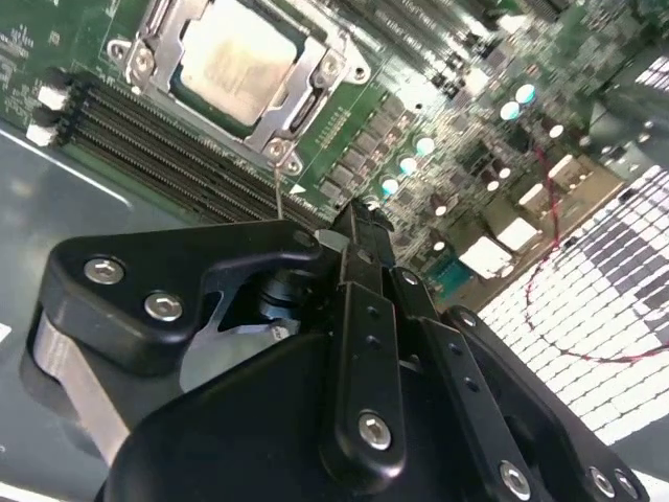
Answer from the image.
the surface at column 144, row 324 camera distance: 6.5 cm
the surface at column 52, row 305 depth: 6.7 cm
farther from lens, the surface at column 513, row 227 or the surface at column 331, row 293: the surface at column 513, row 227
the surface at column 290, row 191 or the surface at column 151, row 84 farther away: the surface at column 290, row 191
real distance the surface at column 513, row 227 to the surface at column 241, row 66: 14.6 cm
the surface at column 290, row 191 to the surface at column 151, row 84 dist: 8.2 cm
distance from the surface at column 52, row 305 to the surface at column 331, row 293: 6.1 cm
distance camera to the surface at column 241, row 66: 18.0 cm
